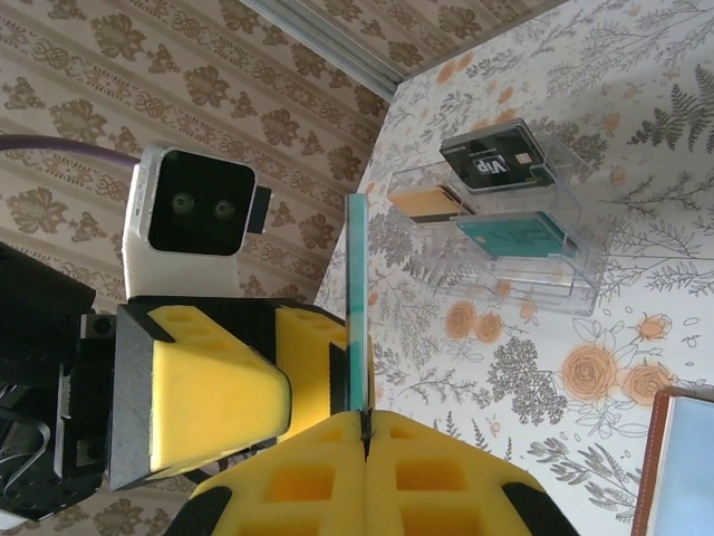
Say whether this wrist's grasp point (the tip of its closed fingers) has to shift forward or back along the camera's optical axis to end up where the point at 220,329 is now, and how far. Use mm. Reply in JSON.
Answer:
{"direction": "forward", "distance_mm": 49}

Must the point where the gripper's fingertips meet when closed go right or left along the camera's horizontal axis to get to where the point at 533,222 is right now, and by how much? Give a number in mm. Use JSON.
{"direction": "right", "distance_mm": 126}

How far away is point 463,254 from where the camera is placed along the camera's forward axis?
1.572ft

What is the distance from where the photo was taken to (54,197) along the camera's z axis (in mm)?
621

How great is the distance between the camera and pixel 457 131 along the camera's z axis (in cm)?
57.6

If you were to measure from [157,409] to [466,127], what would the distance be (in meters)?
0.53

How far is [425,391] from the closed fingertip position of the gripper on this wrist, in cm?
37.6

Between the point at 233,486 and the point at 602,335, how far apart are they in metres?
0.33

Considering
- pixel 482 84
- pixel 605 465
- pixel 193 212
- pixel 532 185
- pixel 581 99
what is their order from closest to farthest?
pixel 193 212 < pixel 605 465 < pixel 532 185 < pixel 581 99 < pixel 482 84

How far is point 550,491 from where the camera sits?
0.31 metres

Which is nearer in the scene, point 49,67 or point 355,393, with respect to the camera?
point 355,393

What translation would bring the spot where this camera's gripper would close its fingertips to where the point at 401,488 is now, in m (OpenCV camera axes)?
(0.005, -0.002, -0.028)

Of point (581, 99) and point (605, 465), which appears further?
point (581, 99)

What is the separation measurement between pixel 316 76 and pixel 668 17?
56.1cm

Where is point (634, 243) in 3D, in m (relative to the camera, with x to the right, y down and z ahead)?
(0.206, -0.018, 0.325)

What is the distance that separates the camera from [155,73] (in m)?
0.67

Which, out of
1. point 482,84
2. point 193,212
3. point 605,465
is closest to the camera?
point 193,212

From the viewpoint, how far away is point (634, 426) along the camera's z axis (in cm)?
28.2

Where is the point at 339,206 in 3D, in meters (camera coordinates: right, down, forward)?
(-0.040, -0.118, 0.837)

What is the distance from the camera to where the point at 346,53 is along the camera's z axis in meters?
0.79

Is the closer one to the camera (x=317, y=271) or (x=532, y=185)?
(x=532, y=185)

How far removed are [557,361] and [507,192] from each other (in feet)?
0.46

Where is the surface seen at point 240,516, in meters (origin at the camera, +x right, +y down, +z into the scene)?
(-0.016, 0.032, 0.056)

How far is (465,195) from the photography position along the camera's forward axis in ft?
1.27

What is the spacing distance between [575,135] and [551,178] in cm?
13.1

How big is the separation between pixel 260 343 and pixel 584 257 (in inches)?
11.10

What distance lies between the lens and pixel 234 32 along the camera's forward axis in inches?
28.26
